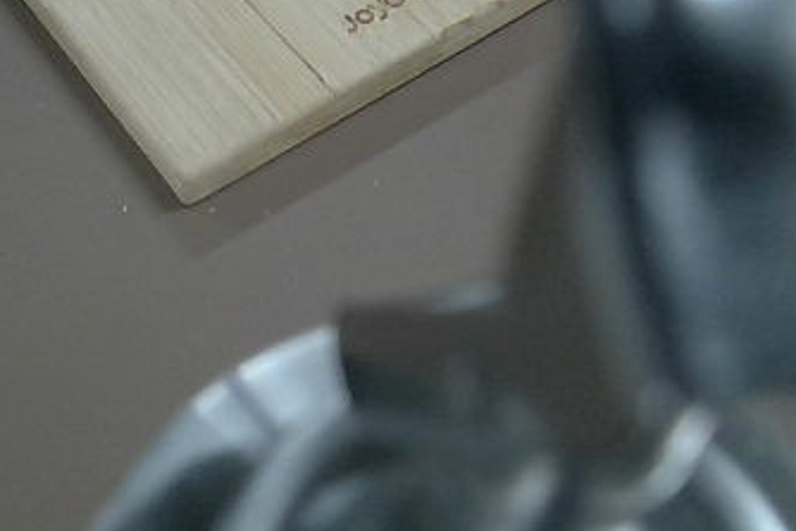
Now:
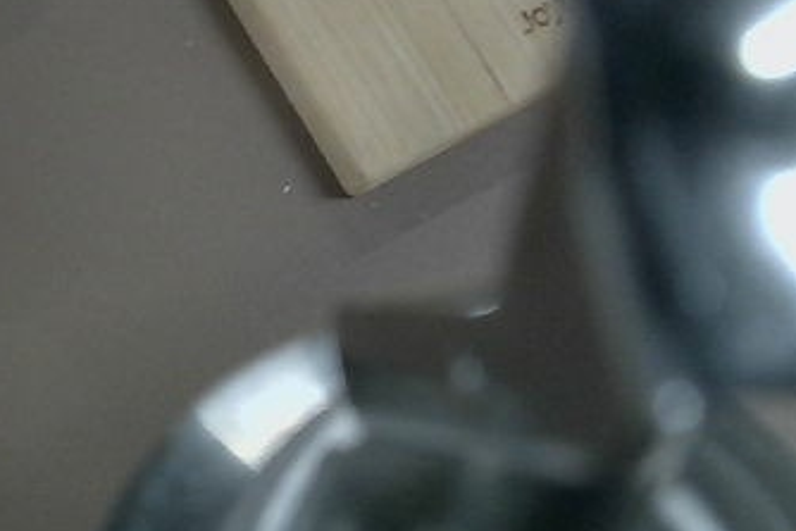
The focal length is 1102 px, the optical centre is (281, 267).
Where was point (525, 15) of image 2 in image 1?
[348, 17]
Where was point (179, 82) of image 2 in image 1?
[28, 135]
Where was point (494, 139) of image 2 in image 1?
[339, 136]
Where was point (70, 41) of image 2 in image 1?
out of view
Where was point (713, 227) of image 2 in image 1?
moved
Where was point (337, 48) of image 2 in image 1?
[158, 75]
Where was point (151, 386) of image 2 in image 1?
out of view
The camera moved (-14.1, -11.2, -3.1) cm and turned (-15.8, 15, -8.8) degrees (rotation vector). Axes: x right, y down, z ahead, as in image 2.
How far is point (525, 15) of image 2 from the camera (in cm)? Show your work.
Match in image 1: (348, 17)
Lens distortion: small
With the camera's turn undone = (348, 17) rotated by (15.8, -15, 8.8) degrees = (115, -349)
Disparity in x = 115 - 525 = -410 px
Pixels from centre = 115 - 281 = -166 px
Depth = (focal length · move right - pixels from centre · move ahead) / disparity = (1102 · (-14.1) - (-166) · (-3.1)) / (-410) = (-15538.2 - 514.6) / (-410) = -16052.8 / (-410) = 39.2 cm
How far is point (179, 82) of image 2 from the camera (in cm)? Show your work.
Match in image 1: (28, 135)
Lens distortion: small
With the camera's turn undone = (28, 135) rotated by (15.8, -15, 8.8) degrees = (-287, -297)
Disparity in x = -287 - 179 = -466 px
Pixels from centre = -287 - 281 = -568 px
Depth = (focal length · move right - pixels from centre · move ahead) / disparity = (1102 · (-14.1) - (-568) · (-3.1)) / (-466) = (-15538.2 - 1760.8) / (-466) = -17299 / (-466) = 37.1 cm
